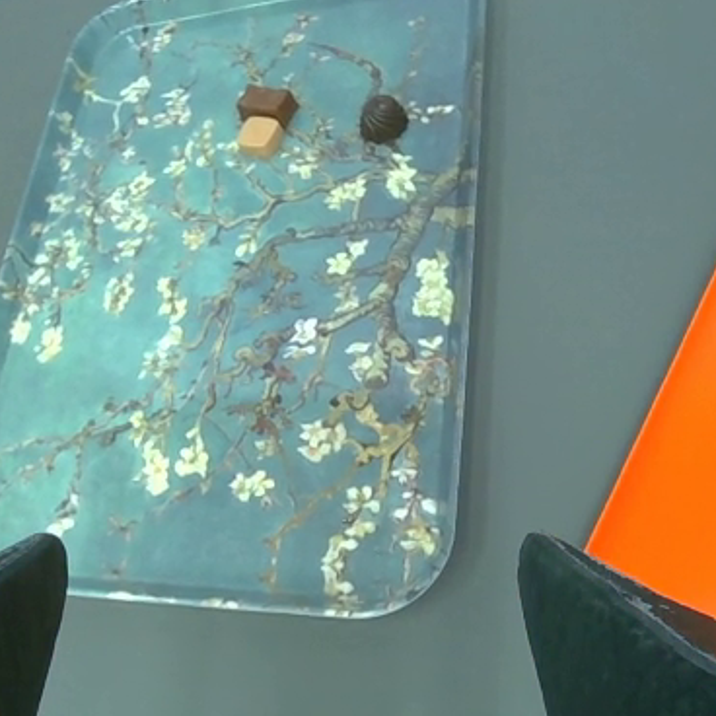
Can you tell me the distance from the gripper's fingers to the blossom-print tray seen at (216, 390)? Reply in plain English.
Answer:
29.7 cm, roughly.
